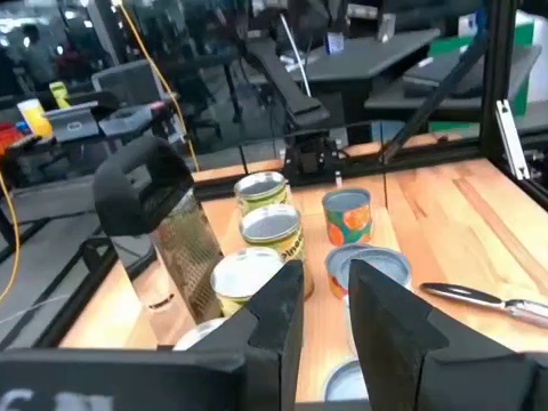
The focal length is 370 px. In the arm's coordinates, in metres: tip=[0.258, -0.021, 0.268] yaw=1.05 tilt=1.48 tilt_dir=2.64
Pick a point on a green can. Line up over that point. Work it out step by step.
Green can: at (262, 190)
Where the gripper would land: below the picture
Gap right in the picture ≈ -0.065 m
Gap up in the picture ≈ 0.347 m
Picture right, in the arm's axes = (cos(yaw), sin(yaw)) = (cos(1.05), sin(1.05)) = (0.498, 0.867)
Picture up, in the arm's axes = (-sin(yaw), cos(yaw)) = (-0.867, 0.498)
Move = gap right × picture right + gap up × picture up = -0.065 × (0.498, 0.867) + 0.347 × (-0.867, 0.498) = (-0.333, 0.116) m
Goal = tip + move = (0.258, -0.021) + (-0.333, 0.116) = (-0.075, 0.095) m
Distance to move = √((-0.333)² + 0.116²) = 0.353 m
Lined up to begin with (within 0.02 m)? 0.353 ≥ 0.02, so no
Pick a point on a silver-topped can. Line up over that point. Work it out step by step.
Silver-topped can: at (270, 226)
Where the gripper would land: below the picture
Gap right in the picture ≈ -0.051 m
Gap up in the picture ≈ 0.254 m
Picture right, in the arm's axes = (cos(yaw), sin(yaw)) = (cos(1.05), sin(1.05)) = (0.498, 0.867)
Picture up, in the arm's axes = (-sin(yaw), cos(yaw)) = (-0.867, 0.498)
Move = gap right × picture right + gap up × picture up = -0.051 × (0.498, 0.867) + 0.254 × (-0.867, 0.498) = (-0.246, 0.082) m
Goal = tip + move = (0.258, -0.021) + (-0.246, 0.082) = (0.012, 0.061) m
Distance to move = √((-0.246)² + 0.082²) = 0.259 m
Lined up to begin with (within 0.02 m)? 0.259 ≥ 0.02, so no
